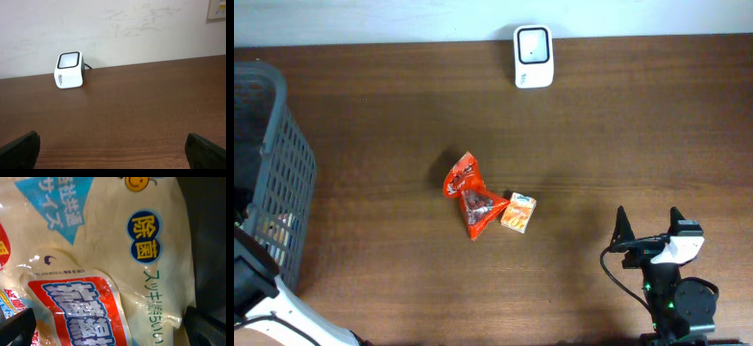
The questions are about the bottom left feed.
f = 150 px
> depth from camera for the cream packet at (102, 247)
Maybe 7.4 centimetres.
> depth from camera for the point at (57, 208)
Maybe 7.0 centimetres.
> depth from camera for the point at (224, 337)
Maybe 6.4 centimetres.
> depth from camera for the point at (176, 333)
Maybe 8.5 centimetres.
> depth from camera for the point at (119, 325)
Maybe 8.5 centimetres.
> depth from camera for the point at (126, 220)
Maybe 6.9 centimetres.
